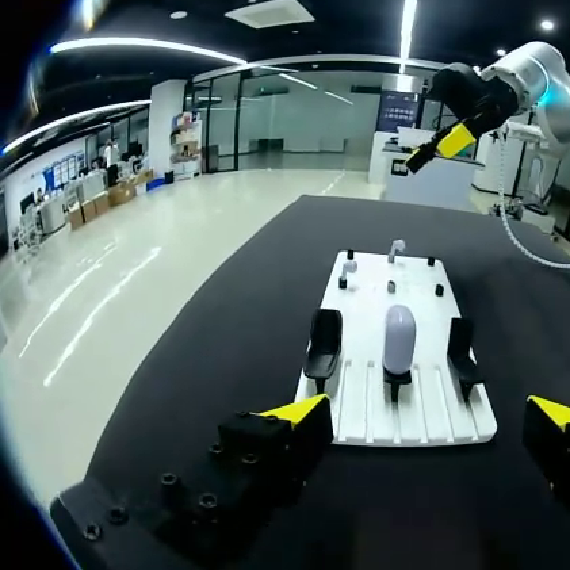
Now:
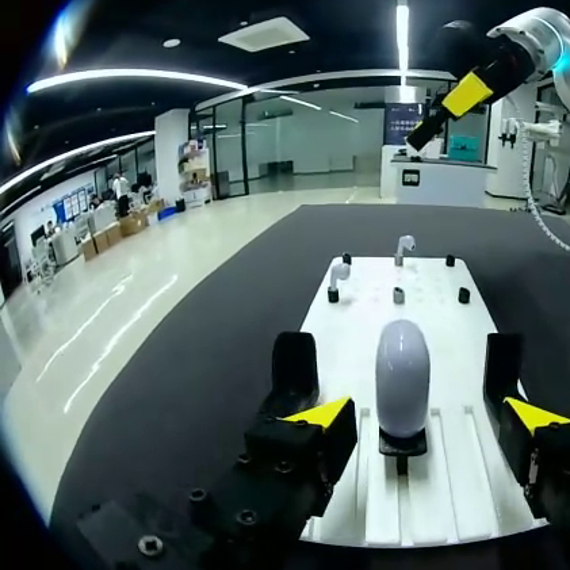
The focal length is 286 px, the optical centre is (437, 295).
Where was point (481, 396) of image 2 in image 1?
[445, 358]
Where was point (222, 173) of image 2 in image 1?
[213, 147]
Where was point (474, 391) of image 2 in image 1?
[441, 356]
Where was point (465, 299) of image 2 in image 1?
[440, 293]
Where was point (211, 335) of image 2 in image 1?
[244, 308]
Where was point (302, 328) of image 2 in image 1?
[323, 306]
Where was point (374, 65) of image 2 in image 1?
[375, 51]
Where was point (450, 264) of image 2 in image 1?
[430, 264]
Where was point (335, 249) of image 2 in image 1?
[338, 244]
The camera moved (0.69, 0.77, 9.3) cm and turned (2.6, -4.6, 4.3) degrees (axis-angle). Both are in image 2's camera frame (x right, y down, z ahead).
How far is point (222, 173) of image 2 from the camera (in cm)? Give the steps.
Match in image 1: (213, 147)
Lens distortion: too large to triangulate
Depth by eye ≈ 381.3 cm
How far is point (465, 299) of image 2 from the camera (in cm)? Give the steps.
Match in image 1: (440, 293)
Lens distortion: small
Without the rotation = (440, 293) rotated by (-2.6, 4.6, -4.3) degrees = (463, 305)
Parallax in y = 305 - 299 = 6 px, too small to triangulate
Depth by eye ≈ 26.7 cm
